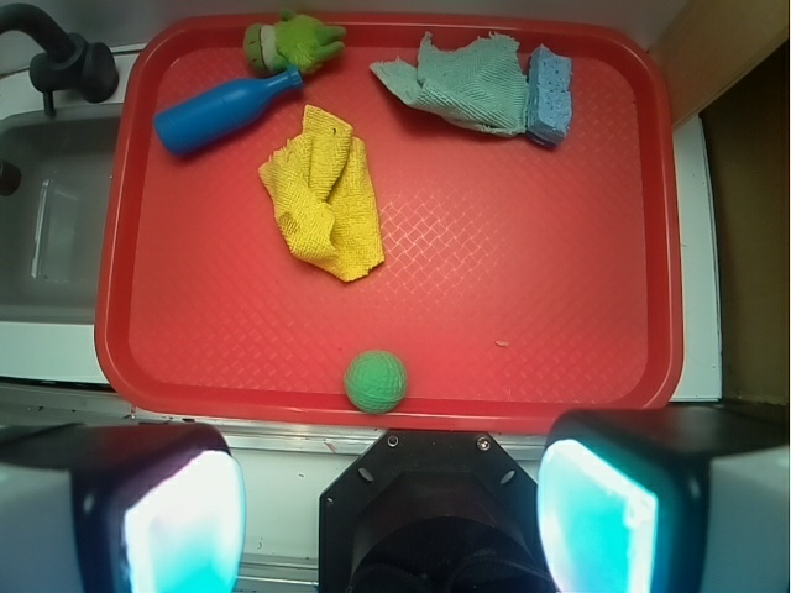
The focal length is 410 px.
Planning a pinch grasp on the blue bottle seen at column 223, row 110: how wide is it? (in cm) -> 3.5 cm
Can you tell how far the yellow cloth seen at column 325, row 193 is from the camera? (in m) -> 0.278 m
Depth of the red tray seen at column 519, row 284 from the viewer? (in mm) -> 288 mm
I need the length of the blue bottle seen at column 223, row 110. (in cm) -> 11.3 cm
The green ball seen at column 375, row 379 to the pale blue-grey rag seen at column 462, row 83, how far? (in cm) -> 21.5 cm
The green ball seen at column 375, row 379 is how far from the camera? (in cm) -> 25.7 cm
